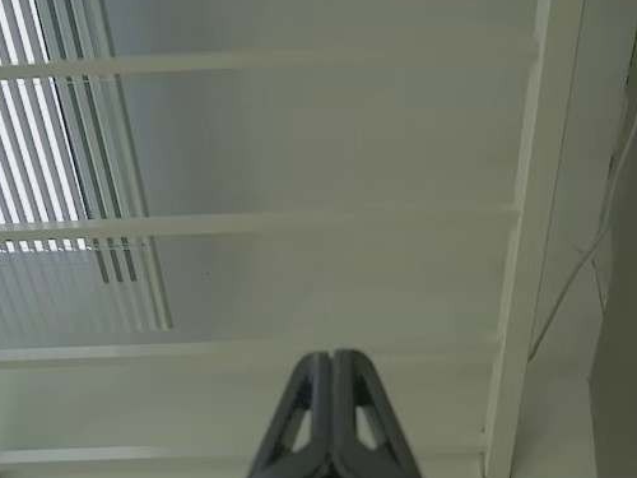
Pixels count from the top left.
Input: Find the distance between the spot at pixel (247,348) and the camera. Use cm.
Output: 86.0
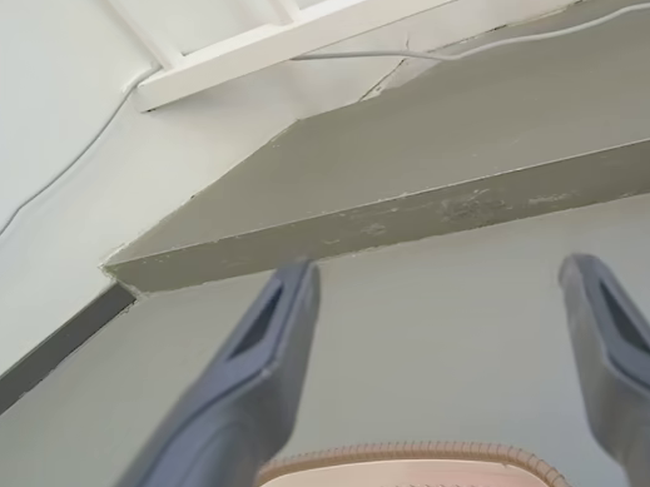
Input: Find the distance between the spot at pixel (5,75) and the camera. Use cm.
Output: 80.2
